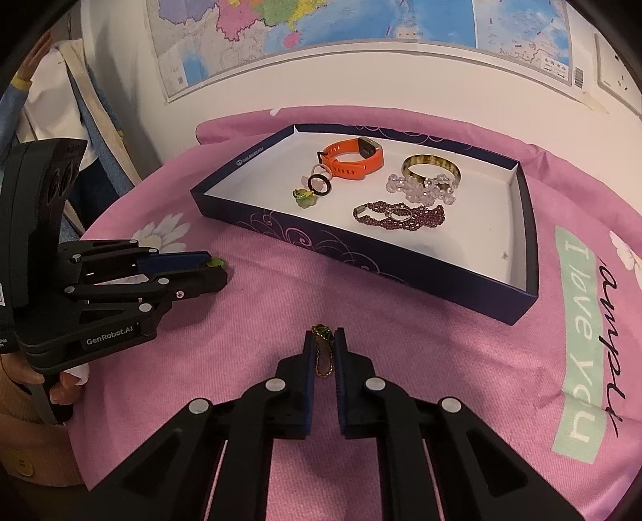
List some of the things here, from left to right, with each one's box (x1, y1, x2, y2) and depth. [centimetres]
shallow dark blue box: [191, 124, 539, 325], 10.6 cm
green jewelry charm: [293, 189, 317, 208], 19.9 cm
green jewelry charm: [311, 324, 334, 378], 12.0 cm
orange smart band: [317, 137, 384, 180], 22.9 cm
purple beaded bracelet: [353, 201, 445, 231], 18.5 cm
gold patterned bangle: [402, 154, 461, 190], 18.6 cm

